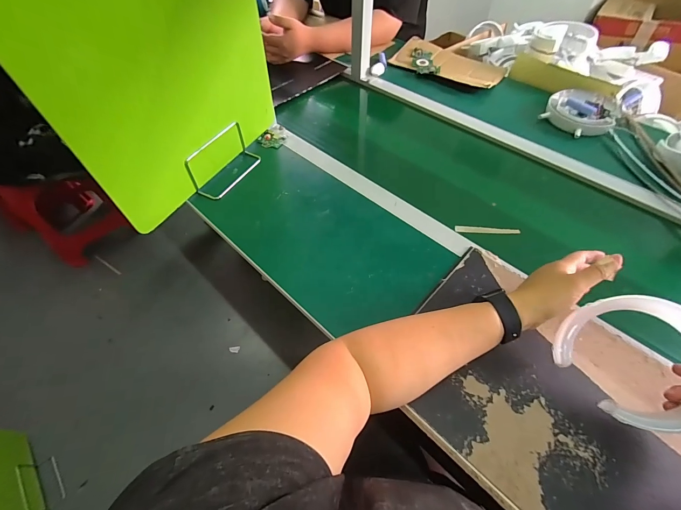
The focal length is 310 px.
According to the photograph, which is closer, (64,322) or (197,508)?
(197,508)

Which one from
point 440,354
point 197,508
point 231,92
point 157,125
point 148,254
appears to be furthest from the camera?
point 148,254

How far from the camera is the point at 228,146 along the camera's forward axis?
623 mm

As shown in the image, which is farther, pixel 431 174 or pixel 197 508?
pixel 431 174

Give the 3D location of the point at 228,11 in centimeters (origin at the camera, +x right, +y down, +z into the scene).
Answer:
(-17.8, -38.6, 48.8)

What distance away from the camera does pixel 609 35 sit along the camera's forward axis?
46.90 inches

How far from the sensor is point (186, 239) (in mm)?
1405

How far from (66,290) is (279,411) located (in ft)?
4.828

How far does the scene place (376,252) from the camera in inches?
20.76

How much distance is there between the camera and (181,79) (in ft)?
1.570

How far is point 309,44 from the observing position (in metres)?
0.885

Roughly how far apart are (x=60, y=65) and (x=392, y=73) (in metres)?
0.766

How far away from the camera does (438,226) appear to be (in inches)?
21.82

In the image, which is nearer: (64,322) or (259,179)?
(259,179)

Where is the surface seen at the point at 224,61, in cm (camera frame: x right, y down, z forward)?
(-19.7, -32.9, 52.4)

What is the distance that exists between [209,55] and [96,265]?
124.3 centimetres

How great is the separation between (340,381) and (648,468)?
0.363 meters

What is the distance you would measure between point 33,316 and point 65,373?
28.3 cm

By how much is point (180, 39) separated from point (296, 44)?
19.92 inches

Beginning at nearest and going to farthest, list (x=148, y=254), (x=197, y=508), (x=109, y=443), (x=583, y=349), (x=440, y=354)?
(x=197, y=508)
(x=440, y=354)
(x=583, y=349)
(x=109, y=443)
(x=148, y=254)

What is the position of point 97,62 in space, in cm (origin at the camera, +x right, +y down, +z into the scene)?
(-29.8, -23.6, 37.8)

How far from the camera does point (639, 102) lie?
852 mm

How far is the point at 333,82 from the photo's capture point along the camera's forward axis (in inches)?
34.45
